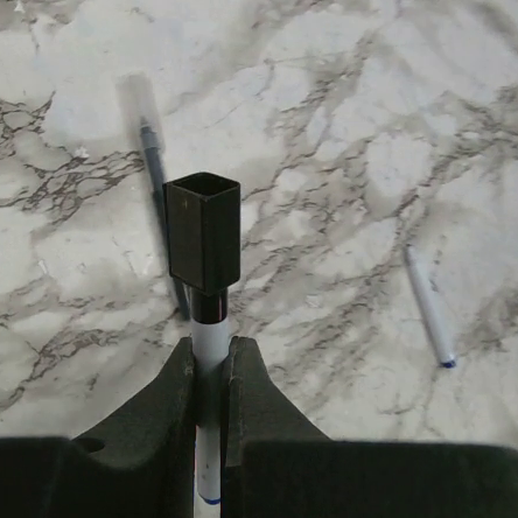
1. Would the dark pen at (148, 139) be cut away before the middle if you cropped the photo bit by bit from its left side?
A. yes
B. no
A
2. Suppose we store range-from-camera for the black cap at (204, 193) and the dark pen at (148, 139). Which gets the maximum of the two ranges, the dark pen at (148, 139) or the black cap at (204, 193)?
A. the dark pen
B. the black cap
A
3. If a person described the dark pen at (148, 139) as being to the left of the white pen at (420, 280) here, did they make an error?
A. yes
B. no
B
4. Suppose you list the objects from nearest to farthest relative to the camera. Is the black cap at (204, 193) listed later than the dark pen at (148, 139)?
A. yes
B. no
B
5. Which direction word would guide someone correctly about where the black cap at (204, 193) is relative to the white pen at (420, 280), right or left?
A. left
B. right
A
